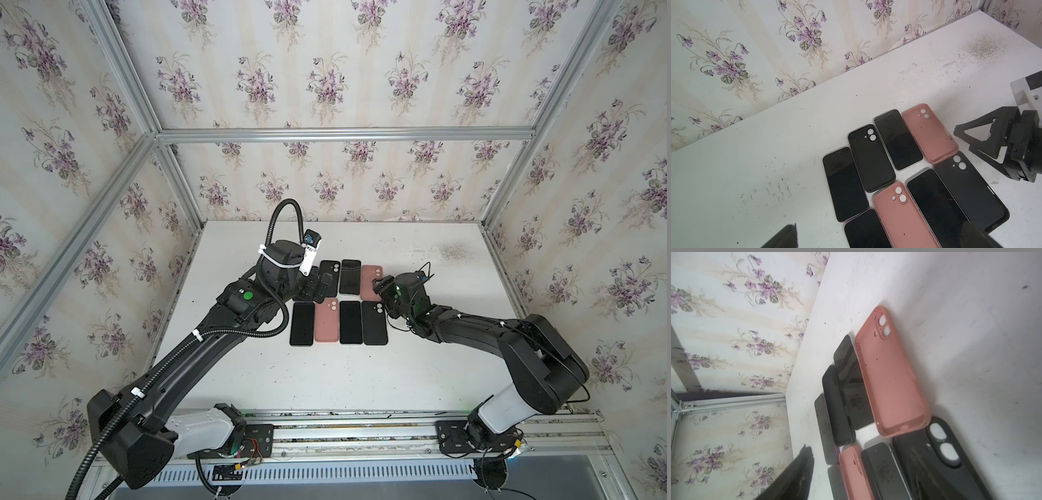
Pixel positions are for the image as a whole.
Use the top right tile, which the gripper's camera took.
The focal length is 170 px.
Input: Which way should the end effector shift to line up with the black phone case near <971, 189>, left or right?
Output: right
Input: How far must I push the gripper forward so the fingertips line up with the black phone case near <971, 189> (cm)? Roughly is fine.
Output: roughly 20 cm
